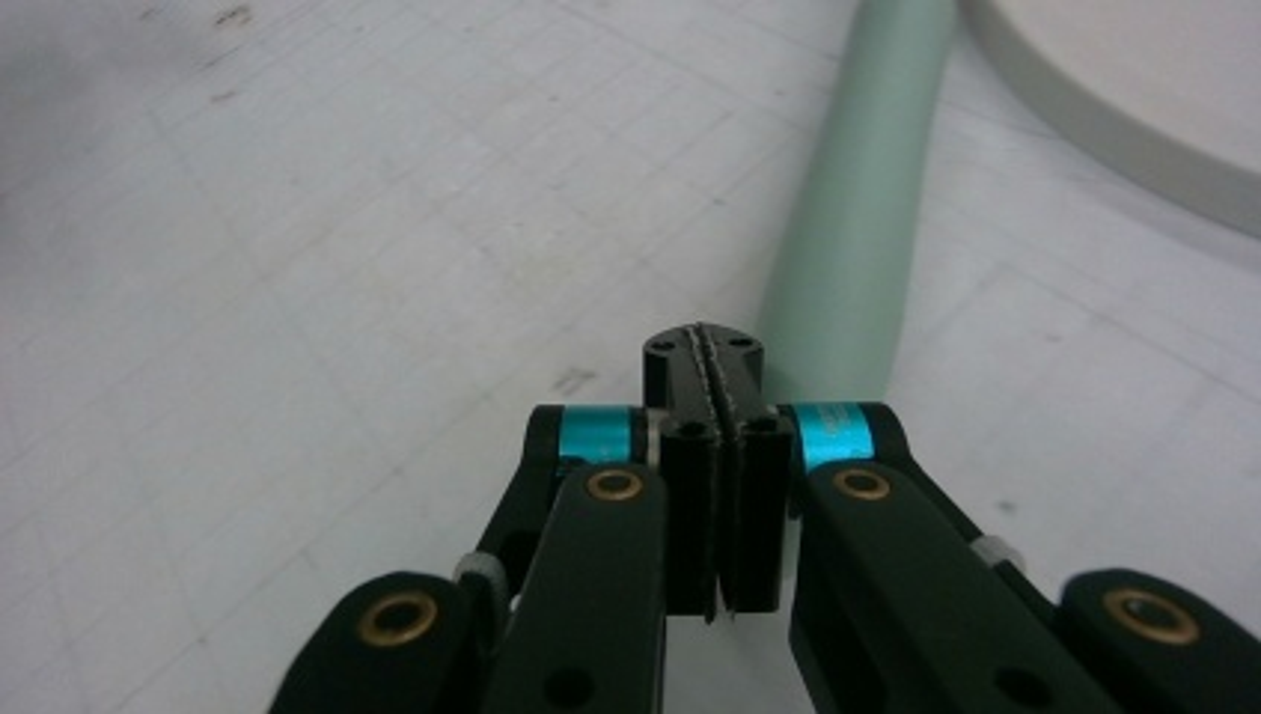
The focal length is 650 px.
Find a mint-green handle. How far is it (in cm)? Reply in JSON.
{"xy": [828, 322], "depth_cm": 9.8}
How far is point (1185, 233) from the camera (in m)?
0.125
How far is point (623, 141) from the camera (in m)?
0.172
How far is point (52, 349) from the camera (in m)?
0.179
